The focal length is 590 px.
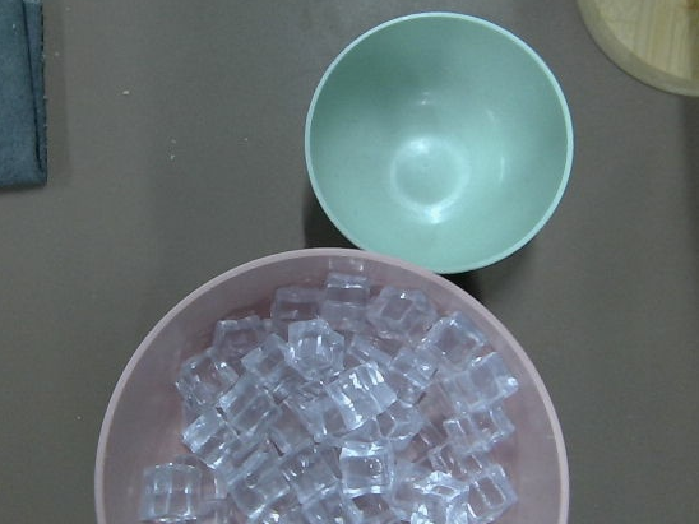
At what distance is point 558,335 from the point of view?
0.35 m

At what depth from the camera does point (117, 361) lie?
0.35 metres

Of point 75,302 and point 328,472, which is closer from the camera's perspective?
point 328,472

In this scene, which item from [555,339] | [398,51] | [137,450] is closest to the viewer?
[137,450]

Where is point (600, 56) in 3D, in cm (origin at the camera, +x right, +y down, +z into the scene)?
(15.2, -12.5, 36.3)

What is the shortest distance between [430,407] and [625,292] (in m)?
0.14

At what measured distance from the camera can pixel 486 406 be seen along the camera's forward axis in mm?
280

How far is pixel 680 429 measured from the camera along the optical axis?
342 millimetres

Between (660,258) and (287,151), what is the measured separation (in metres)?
0.23

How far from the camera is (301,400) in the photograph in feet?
0.95

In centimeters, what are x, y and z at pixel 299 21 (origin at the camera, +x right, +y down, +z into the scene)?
(-3.1, -14.8, 36.6)

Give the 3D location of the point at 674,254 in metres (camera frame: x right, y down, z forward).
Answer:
(0.192, -0.004, 0.351)

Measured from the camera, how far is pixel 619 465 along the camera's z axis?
0.34m

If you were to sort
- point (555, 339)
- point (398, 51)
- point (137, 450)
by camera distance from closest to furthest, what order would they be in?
point (137, 450) < point (398, 51) < point (555, 339)

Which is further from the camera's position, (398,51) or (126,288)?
(126,288)

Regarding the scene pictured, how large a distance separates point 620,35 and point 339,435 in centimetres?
28.2

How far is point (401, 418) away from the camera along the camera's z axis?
0.29m

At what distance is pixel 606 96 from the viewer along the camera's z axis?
14.20 inches

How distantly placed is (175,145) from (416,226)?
15.4 cm

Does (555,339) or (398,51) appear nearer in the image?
(398,51)

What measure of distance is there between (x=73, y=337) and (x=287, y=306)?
14.5 cm

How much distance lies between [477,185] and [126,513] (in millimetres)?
251

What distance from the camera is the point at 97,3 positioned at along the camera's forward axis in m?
0.37
